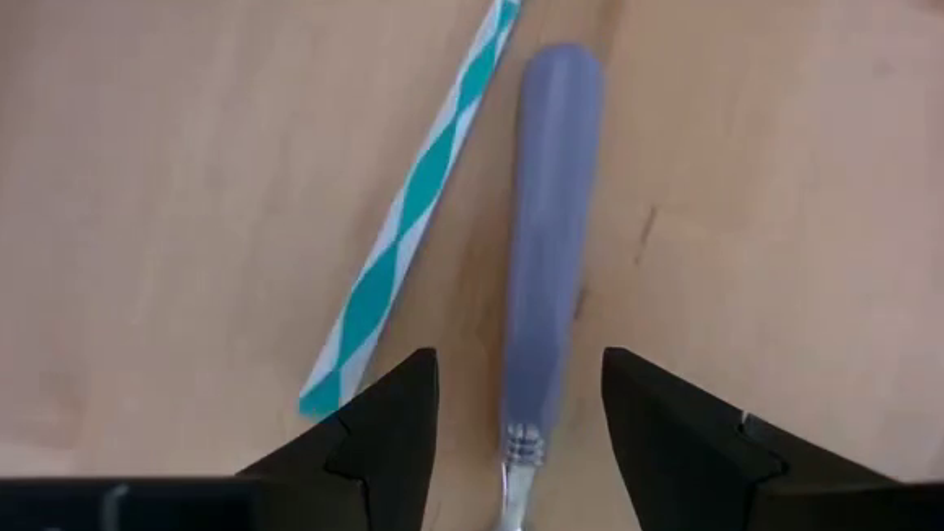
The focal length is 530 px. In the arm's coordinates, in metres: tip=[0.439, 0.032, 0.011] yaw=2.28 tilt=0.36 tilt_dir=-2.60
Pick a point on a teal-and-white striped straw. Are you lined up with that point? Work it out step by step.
Teal-and-white striped straw: at (409, 209)
Where the gripper would land: (525, 359)
Error right in the image: about -0.026 m
Error up in the image: about 0.034 m
Image right, in the arm's axes = (cos(yaw), sin(yaw)) = (cos(2.28), sin(2.28)) = (-0.651, 0.759)
Image up, in the arm's axes = (-sin(yaw), cos(yaw)) = (-0.759, -0.651)
Move = error right * image right + error up * image up = -0.026 * (-0.651, 0.759) + 0.034 * (-0.759, -0.651) = (-0.009, -0.042) m
Goal = tip + move = (0.439, 0.032) + (-0.009, -0.042) = (0.430, -0.010) m
Distance to move = sqrt((-0.009)^2 + (-0.042)^2) = 0.043 m
Lined up (within 0.02 m)? 0.043 >= 0.02, so no
